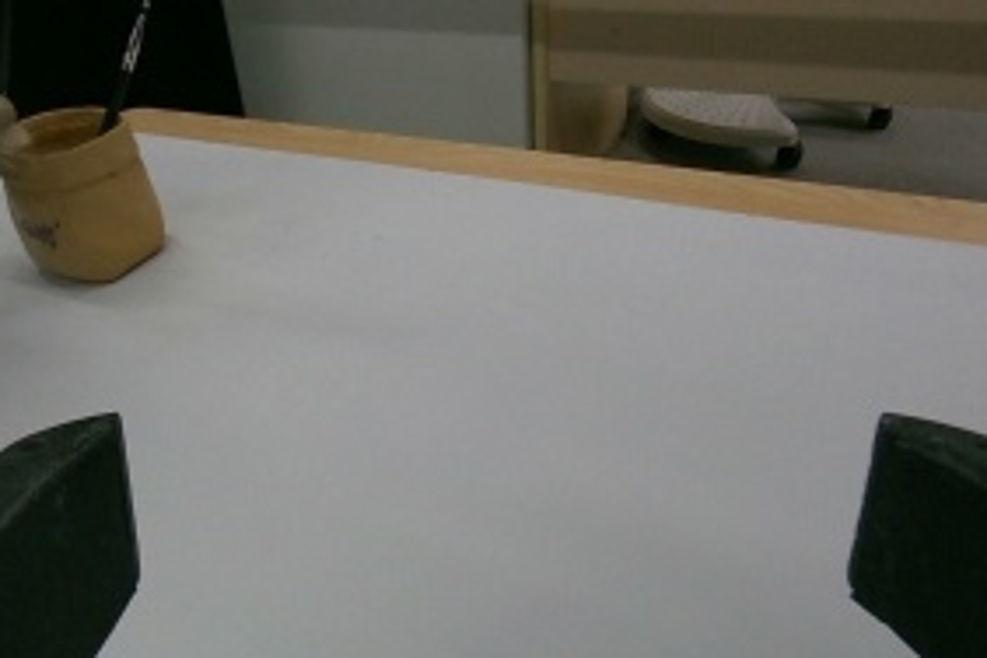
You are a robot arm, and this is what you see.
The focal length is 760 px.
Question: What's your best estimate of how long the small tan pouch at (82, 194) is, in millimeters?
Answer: 103 millimeters.

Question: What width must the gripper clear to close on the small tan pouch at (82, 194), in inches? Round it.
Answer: 3 inches.

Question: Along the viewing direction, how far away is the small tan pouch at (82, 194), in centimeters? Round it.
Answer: 40 centimeters.

